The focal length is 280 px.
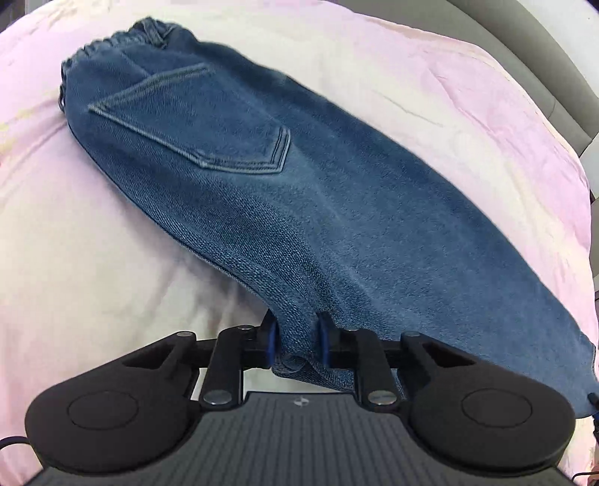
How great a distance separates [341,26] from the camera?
19.17 inches

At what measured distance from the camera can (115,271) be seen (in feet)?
0.469

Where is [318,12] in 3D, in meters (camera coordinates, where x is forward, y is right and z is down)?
(0.489, 0.025, -0.576)

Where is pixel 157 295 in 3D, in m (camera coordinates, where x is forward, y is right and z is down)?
(0.148, -0.090, 0.027)

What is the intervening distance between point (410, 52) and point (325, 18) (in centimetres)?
25.3

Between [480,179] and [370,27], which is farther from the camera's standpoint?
[370,27]

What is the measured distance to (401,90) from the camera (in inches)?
16.57

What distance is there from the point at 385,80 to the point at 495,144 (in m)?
0.320

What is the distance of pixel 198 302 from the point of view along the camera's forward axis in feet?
0.511

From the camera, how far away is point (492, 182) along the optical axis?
40.7 centimetres

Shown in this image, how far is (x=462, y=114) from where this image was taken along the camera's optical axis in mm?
497

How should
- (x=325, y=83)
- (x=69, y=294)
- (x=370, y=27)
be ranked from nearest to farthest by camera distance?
1. (x=69, y=294)
2. (x=325, y=83)
3. (x=370, y=27)

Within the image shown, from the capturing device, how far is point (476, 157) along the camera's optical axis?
420 millimetres

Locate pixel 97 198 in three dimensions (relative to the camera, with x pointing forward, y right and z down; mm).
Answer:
(155, -151, -37)

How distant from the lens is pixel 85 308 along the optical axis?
126 mm

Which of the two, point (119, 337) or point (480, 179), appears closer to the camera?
point (119, 337)

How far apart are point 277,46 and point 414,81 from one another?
30.0 centimetres

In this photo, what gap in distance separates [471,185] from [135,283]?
426mm

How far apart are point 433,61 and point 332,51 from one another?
0.421m

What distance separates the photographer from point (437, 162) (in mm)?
345

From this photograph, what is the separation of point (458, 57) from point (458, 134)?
51.3 centimetres

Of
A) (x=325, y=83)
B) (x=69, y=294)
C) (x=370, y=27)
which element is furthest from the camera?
(x=370, y=27)

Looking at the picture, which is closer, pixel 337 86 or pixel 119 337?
pixel 119 337
